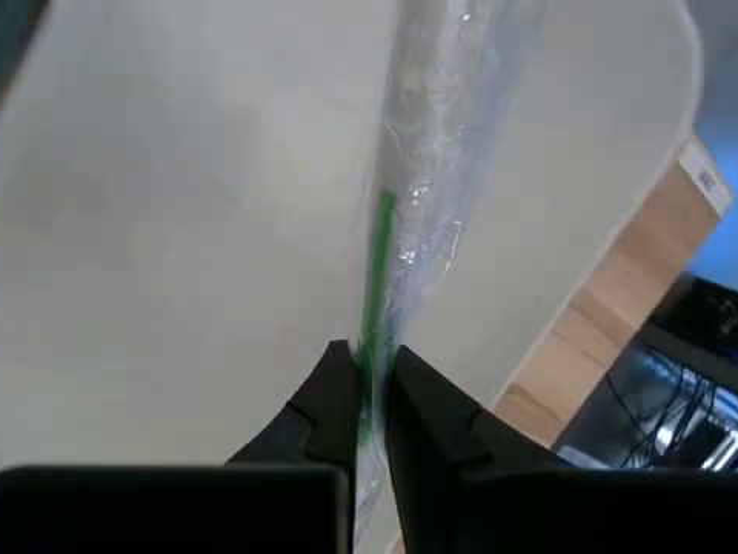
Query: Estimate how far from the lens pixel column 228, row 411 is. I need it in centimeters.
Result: Its depth is about 20.1 centimeters.
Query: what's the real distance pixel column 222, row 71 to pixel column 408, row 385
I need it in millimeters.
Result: I'd say 119 millimeters.
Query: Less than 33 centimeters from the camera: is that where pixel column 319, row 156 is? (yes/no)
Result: yes
